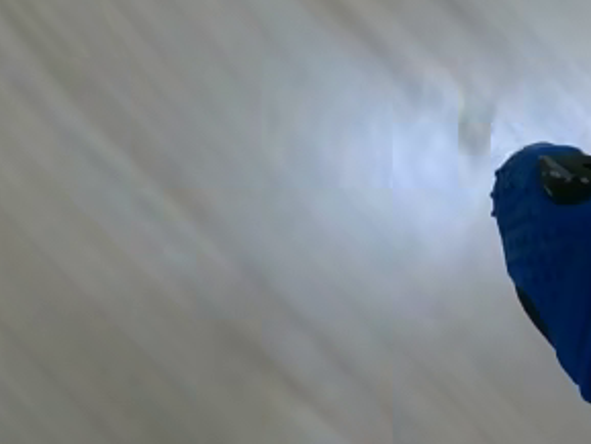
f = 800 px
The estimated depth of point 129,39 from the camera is 0.21 m.
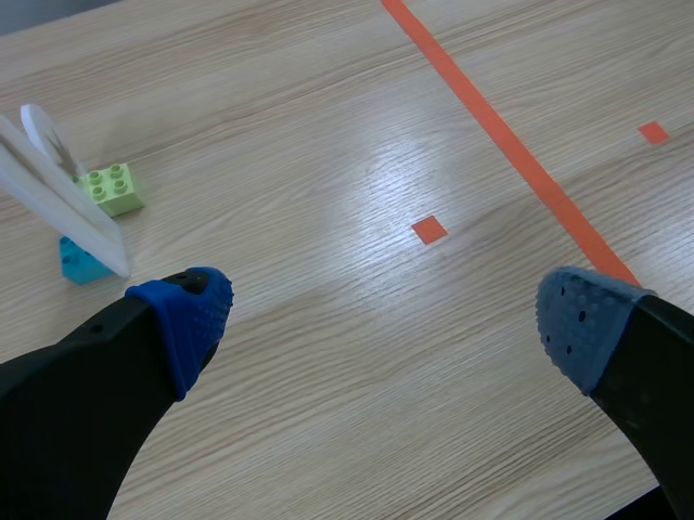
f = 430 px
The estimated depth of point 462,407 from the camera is 0.27 m.
